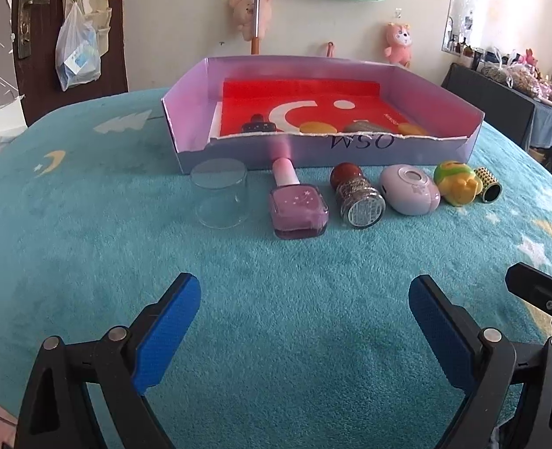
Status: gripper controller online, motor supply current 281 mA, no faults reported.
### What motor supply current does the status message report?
The status message reports a motor supply current of 281 mA.

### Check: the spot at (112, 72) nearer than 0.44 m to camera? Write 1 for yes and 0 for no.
0

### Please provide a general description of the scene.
A row of small objects, including a clear cup and small bottles, stands on a teal fabric surface in front of an open box with a red interior. Dark gripper fingers with blue pads extend into view from the bottom of the image. A light-coloured wall and various household items are visible in the background.

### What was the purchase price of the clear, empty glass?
The price of the clear glass cannot be determined from the photo.

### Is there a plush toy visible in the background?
Yes, a pink plush toy is visible in the background.

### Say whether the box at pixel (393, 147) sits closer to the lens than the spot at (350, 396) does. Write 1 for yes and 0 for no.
0

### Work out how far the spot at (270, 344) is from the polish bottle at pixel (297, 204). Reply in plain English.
Straight-line distance, the spot at (270, 344) to the polish bottle at pixel (297, 204): 0.086 m.

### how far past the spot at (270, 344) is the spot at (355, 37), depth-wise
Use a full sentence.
The distance from the camera to the spot at (355, 37) exceeds that to the spot at (270, 344) by 0.948 m.

